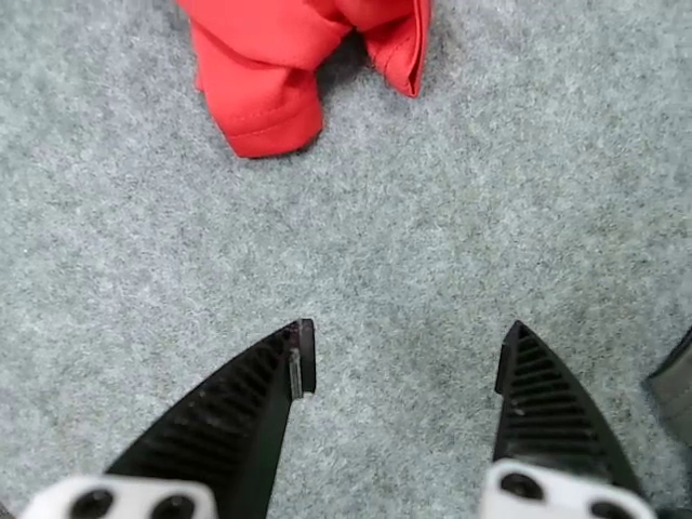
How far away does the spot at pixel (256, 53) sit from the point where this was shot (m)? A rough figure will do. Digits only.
0.16
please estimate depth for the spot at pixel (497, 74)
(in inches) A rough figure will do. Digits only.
7
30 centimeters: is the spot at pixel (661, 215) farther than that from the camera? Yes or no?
no
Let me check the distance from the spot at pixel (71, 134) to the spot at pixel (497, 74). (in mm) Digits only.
162
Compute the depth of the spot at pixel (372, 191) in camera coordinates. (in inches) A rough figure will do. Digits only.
7
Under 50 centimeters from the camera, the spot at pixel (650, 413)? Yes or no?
yes
